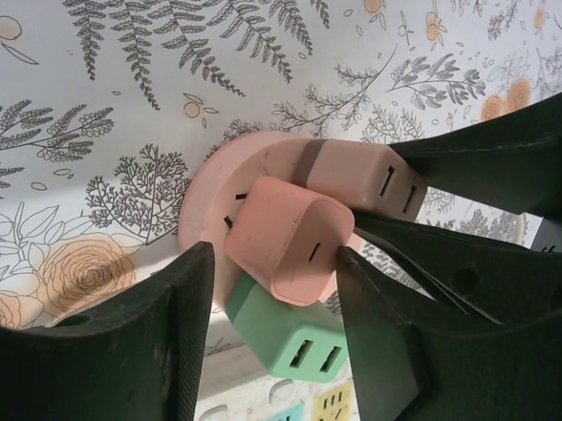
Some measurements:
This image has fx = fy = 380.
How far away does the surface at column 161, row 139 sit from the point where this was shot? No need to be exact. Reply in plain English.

Depth: 169mm.

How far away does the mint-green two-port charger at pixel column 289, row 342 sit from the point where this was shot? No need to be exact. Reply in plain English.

Depth: 142mm.

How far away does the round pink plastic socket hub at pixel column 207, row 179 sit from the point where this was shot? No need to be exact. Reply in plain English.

Depth: 171mm.

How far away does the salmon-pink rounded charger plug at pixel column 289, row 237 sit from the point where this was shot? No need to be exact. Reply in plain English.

Depth: 137mm.

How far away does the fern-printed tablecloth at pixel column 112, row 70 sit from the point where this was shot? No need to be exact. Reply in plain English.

Depth: 150mm.

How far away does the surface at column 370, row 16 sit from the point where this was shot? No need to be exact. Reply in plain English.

Depth: 216mm.

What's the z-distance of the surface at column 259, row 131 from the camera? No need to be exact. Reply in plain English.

I'd estimate 196mm.

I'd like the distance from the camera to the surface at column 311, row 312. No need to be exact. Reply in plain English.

Looks like 153mm.

